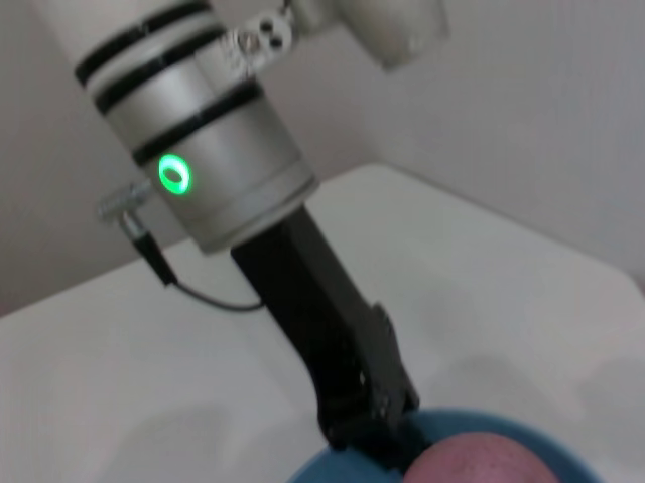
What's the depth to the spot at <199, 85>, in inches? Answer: 10.0 inches
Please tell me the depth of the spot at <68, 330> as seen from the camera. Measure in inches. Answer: 24.6 inches
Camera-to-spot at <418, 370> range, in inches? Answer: 18.5 inches
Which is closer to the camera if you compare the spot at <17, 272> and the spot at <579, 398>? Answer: The spot at <579, 398>
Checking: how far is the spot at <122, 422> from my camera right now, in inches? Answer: 19.3 inches
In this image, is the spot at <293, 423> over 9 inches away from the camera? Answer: Yes
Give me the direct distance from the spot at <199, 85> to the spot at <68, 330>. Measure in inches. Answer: 17.9 inches
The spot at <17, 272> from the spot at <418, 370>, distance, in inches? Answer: 32.5 inches
